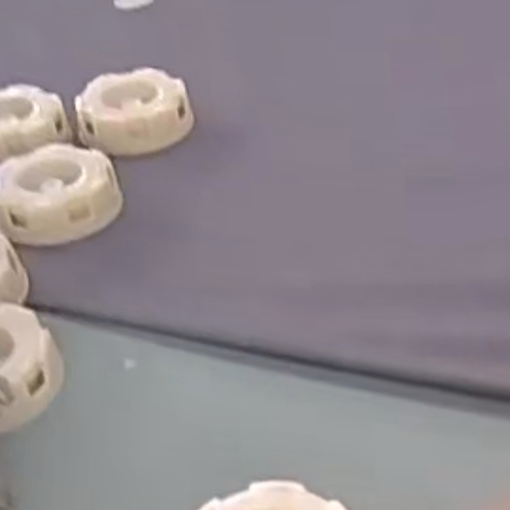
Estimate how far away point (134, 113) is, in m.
0.567
